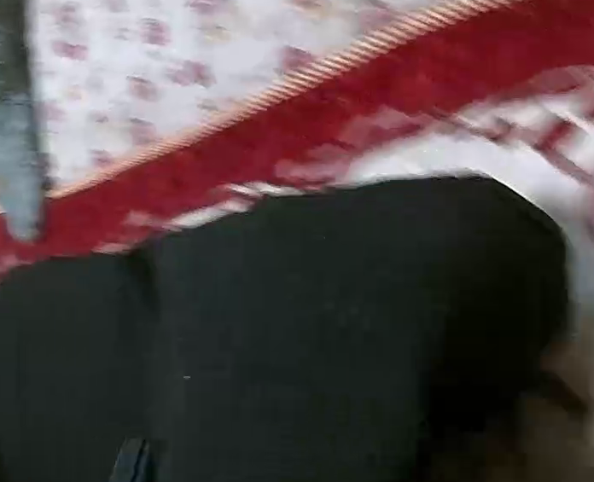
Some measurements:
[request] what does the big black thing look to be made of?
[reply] fabric
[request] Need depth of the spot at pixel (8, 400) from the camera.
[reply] It's roughly 19.0 centimetres from the lens.
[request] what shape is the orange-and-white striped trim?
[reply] a long narrow diagonal band
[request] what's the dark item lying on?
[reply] It's on a patterned cloth, like a bedspread, with red and white in it.
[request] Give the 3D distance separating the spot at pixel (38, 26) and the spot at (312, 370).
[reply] The distance is about 56.6 centimetres.
